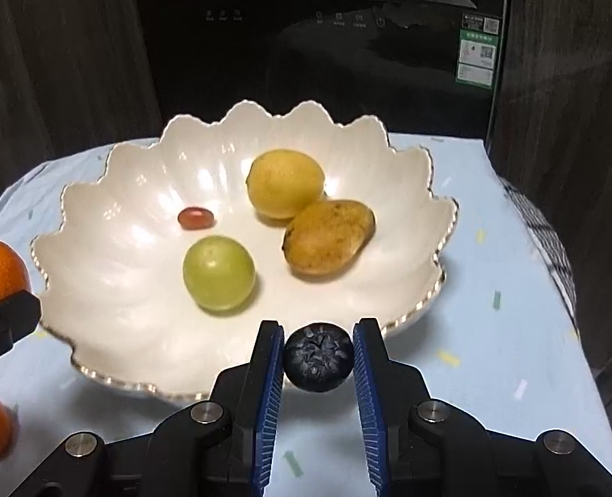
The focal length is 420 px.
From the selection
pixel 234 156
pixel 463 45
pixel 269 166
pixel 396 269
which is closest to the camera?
pixel 396 269

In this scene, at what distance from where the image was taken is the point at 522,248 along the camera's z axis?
28.9cm

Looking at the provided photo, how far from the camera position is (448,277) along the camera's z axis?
286mm

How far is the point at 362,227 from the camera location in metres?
0.291

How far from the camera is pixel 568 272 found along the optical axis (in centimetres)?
28.4

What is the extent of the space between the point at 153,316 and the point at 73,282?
0.200ft

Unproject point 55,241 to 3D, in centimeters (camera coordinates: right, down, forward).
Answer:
(-17.9, -0.3, 26.3)

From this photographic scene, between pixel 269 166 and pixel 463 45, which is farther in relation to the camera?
pixel 463 45

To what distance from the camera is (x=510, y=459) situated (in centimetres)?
6.7

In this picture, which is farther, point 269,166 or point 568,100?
point 568,100

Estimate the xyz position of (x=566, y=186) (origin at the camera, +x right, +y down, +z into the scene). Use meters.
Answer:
(0.322, -0.072, 0.446)

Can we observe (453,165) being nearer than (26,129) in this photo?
Yes

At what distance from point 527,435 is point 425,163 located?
190 millimetres

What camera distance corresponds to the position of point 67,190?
0.944ft

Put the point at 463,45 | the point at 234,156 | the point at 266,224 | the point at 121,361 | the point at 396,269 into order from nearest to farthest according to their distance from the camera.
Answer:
the point at 121,361
the point at 396,269
the point at 266,224
the point at 234,156
the point at 463,45

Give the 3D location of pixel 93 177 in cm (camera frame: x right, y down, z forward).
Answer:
(-23.5, -7.5, 41.7)

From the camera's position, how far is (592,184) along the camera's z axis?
42.2cm

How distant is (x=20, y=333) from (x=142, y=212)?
0.678ft

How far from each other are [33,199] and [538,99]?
57.7 cm

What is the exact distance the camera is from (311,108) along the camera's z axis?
1.160 feet

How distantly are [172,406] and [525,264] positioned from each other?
258 mm

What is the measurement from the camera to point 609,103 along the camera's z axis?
0.352 m

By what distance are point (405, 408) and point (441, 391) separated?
15.9 cm
